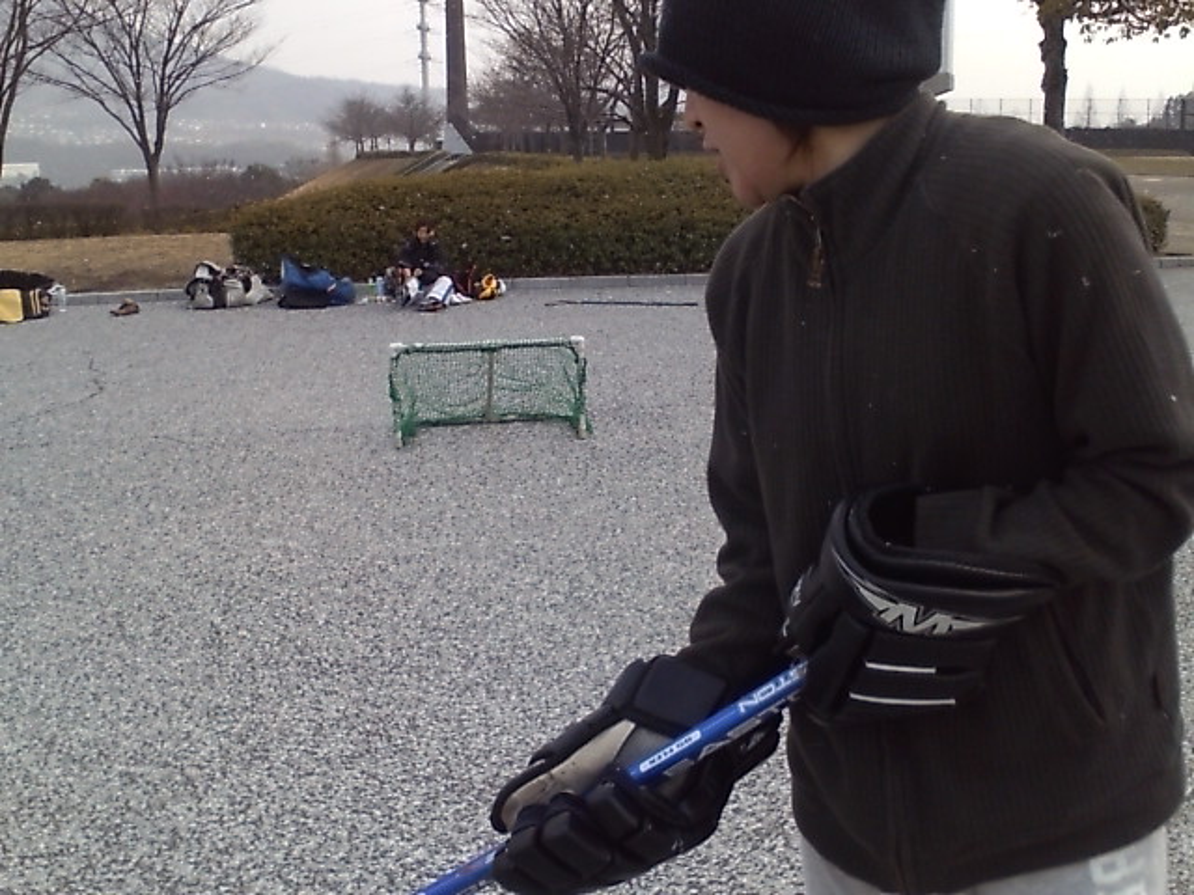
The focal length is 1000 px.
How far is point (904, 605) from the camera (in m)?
0.708
